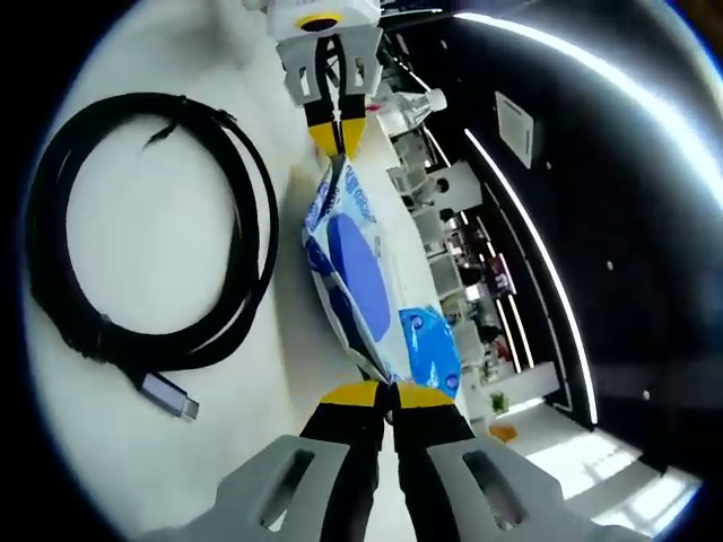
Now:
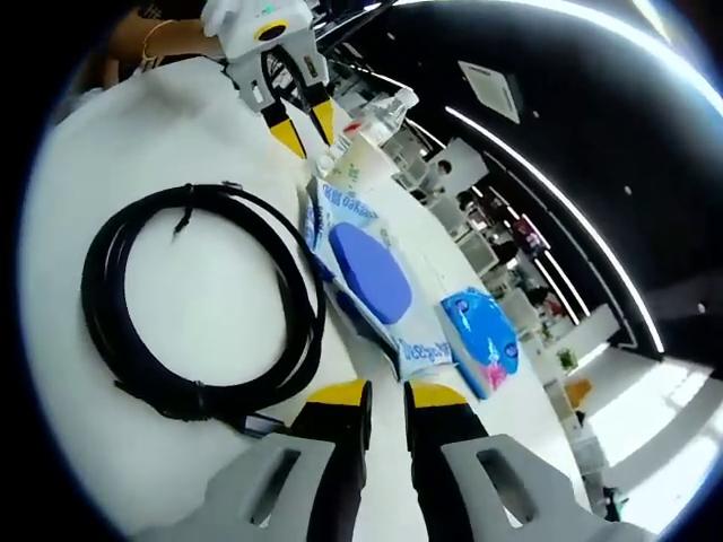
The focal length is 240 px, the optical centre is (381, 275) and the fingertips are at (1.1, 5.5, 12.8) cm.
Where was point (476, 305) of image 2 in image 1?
[431, 326]
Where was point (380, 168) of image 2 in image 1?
[382, 155]
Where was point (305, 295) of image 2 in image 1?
[256, 251]
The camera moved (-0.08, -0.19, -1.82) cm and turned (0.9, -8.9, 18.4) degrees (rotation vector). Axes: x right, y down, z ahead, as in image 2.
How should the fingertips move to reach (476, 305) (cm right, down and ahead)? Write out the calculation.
Same point in image 1: (431, 326)
Lens distortion: too large to triangulate
Depth by eye ≈ 27.1 cm
Right of the camera ≈ 11.4 cm
Down from the camera ≈ 3.6 cm
From the fingertips = (right, down, depth) − fingertips = (11.4, 3.6, 27.1) − (1.1, 5.5, 12.8) = (10.3, -1.9, 14.3) cm
Between the fingers? no
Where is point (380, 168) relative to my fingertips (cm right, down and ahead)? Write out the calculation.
Same point in image 1: (382, 155)
Lens distortion: small
Without the rotation = (382, 155) rotated by (-0.9, 8.9, -18.4) degrees = (381, 159)
Disparity in y = 159 − 168 = -9 px, too small to triangulate
Depth by eye ≈ 27.4 cm
Right of the camera ≈ -0.2 cm
Down from the camera ≈ -13.0 cm
From the fingertips = (right, down, depth) − fingertips = (-0.2, -13.0, 27.4) − (1.1, 5.5, 12.8) = (-1.3, -18.5, 14.6) cm
Between the fingers? no
